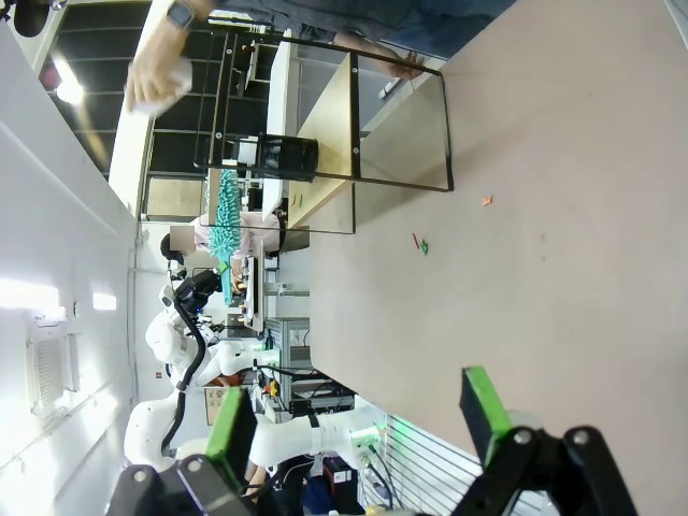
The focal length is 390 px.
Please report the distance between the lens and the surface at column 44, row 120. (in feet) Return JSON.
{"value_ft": 6.9}
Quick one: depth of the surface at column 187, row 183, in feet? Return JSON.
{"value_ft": 19.8}
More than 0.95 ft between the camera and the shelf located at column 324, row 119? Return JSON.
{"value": true}
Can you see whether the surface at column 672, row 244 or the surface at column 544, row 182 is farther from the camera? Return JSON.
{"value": "surface at column 544, row 182"}
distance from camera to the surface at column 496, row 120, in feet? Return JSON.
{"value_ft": 1.5}
